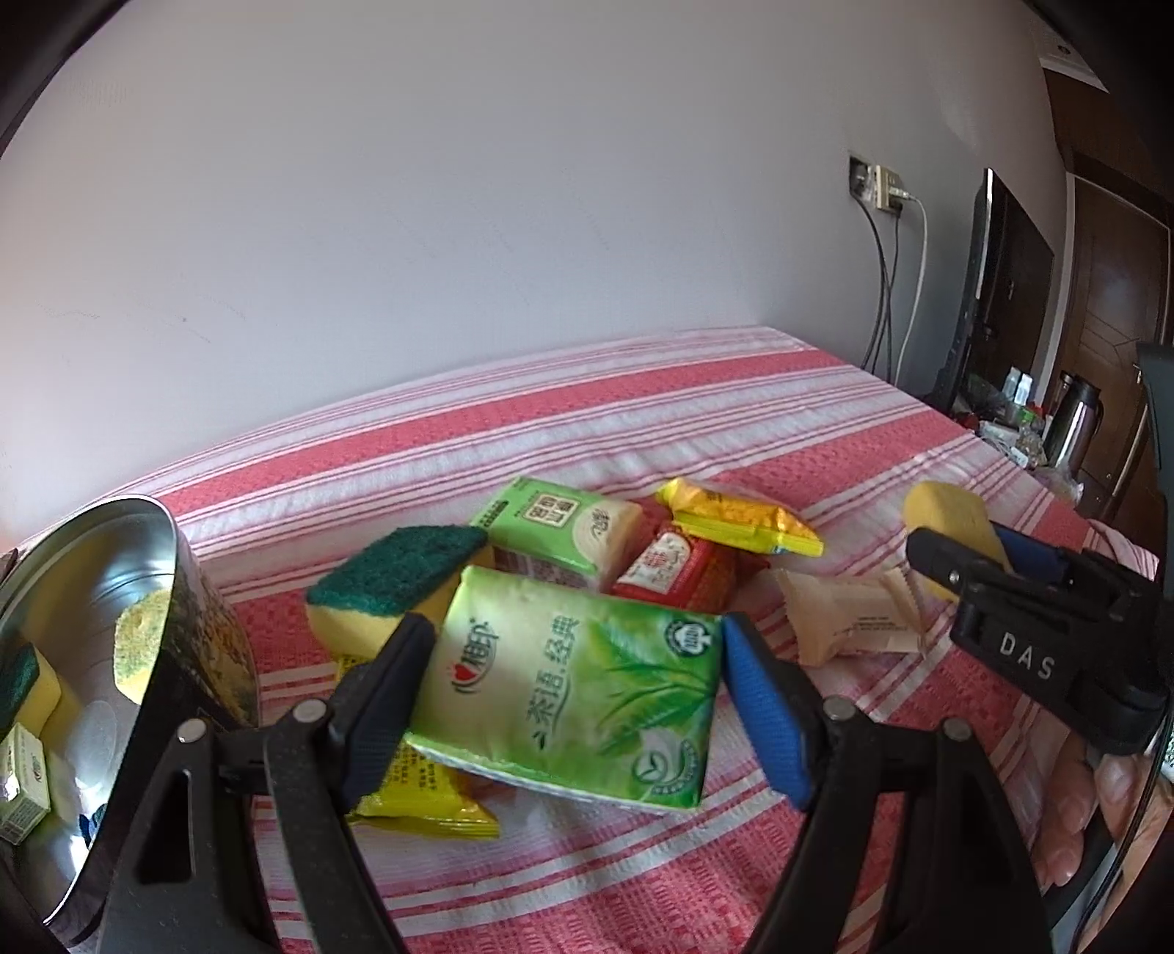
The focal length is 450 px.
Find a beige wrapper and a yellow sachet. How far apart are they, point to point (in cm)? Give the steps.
Beige wrapper: pixel (837, 614), depth ≈ 14.9 cm
Yellow sachet: pixel (752, 525), depth ≈ 16.1 cm
Difference across the image ≈ 4.9 cm
Depth difference = 16.1 − 14.9 = 1.2 cm
Total distance = √(difference across the image² + depth difference²) = √(4.9² + 1.2²) = 5.0 cm
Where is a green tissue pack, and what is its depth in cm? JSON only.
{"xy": [548, 687], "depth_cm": 9.3}
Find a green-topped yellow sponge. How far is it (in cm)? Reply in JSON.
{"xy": [360, 601], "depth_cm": 13.0}
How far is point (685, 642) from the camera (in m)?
0.101
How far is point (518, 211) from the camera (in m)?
0.362
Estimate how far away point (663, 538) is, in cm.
18.5
